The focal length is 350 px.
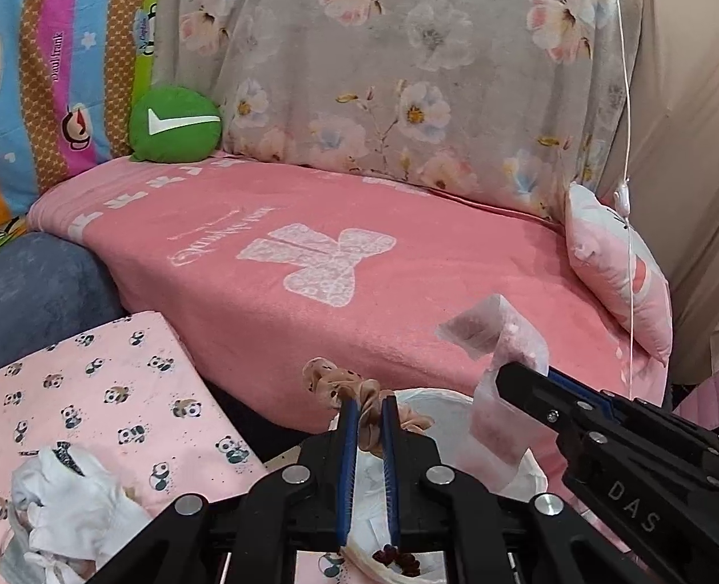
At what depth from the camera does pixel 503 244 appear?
74.1 cm

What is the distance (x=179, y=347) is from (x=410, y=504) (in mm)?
443

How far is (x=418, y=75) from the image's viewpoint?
0.81m

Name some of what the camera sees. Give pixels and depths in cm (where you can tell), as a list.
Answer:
- pink panda-print cushion [96,401]: 31.9 cm
- green round pillow [174,124]: 97.8 cm
- hanging white cord [622,199]
- pink pillow [622,275]: 54.2 cm
- face mask [18,569]
- brown spotted scrunchie [333,381]: 14.4 cm

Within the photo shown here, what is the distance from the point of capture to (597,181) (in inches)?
29.68

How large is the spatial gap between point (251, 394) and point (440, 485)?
53.3 cm

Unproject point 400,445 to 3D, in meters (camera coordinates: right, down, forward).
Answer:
(0.011, 0.043, 0.091)

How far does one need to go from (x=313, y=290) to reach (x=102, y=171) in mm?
901

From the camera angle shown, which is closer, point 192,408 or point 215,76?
point 192,408

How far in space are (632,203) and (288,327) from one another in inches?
36.45

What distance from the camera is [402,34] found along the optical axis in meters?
0.75

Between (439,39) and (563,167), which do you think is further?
(563,167)

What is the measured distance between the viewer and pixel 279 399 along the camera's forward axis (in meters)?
0.53

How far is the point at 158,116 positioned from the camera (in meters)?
0.94

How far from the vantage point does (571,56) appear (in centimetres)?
62.4

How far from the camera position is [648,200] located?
0.70 meters

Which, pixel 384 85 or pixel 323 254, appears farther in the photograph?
pixel 384 85

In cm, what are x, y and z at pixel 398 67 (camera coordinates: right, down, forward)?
(9.7, -60.8, 80.8)
